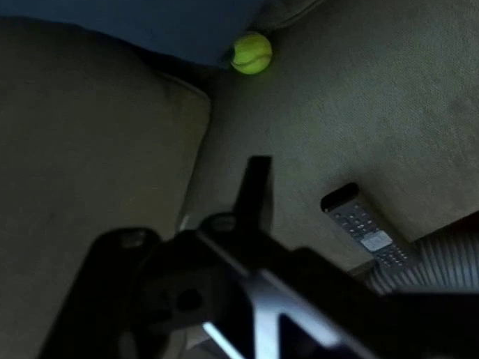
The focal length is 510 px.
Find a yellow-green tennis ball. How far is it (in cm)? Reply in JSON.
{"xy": [252, 53], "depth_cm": 70.9}
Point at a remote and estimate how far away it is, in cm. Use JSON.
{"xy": [370, 231], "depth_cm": 62.2}
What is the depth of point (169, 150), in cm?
66.3
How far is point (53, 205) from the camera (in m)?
0.52
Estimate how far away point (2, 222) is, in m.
0.47
